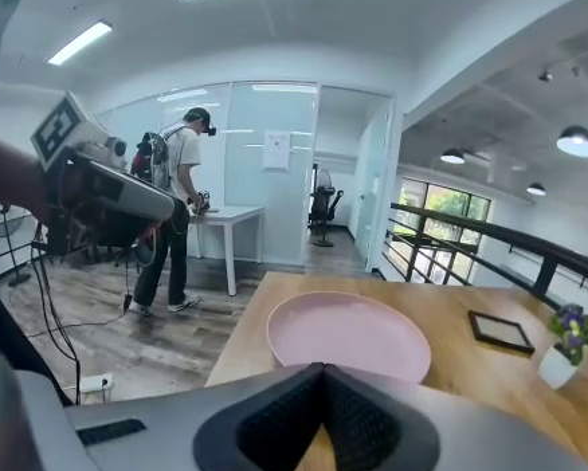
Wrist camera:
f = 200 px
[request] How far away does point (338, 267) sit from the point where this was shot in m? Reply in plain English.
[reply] The camera is separated from point (338, 267) by 2.75 m.
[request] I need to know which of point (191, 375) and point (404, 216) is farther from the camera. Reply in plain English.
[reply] Of point (191, 375) and point (404, 216), the one farther from the camera is point (404, 216).
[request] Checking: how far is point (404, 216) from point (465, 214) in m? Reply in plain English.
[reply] A string stretched from point (404, 216) to point (465, 214) would measure 2.39 m.
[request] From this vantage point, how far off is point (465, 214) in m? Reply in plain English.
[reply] From the viewpoint of this photo, point (465, 214) is 4.82 m away.
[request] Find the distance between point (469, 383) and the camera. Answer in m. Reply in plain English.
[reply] The z-distance from the camera to point (469, 383) is 0.19 m.
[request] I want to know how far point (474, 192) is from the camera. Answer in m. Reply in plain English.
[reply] Point (474, 192) has a depth from the camera of 4.26 m.
